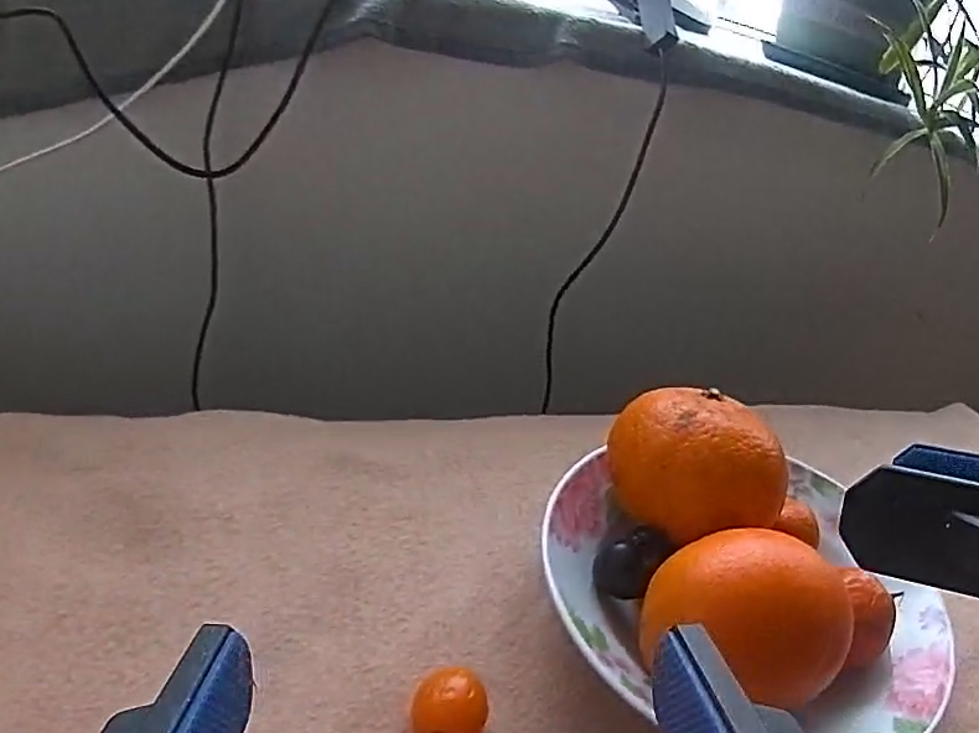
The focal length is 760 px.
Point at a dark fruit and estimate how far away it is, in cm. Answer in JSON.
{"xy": [622, 568], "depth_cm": 26.7}
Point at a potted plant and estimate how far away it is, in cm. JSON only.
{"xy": [890, 4], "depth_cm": 45.2}
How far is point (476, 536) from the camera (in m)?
0.315
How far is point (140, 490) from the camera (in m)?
0.301
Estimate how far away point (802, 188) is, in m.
0.523
